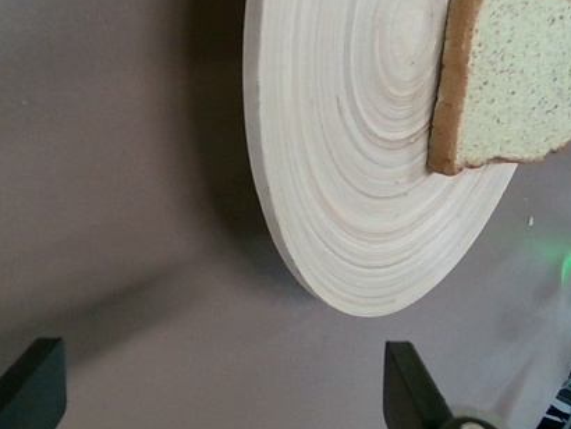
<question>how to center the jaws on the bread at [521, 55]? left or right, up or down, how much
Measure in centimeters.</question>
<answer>right: 16.6 cm, then up: 10.4 cm</answer>
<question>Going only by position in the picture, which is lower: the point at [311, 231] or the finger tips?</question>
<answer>the finger tips</answer>
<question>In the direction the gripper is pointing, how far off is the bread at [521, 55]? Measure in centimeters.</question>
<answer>~16.6 cm</answer>
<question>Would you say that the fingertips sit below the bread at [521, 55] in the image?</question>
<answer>yes</answer>
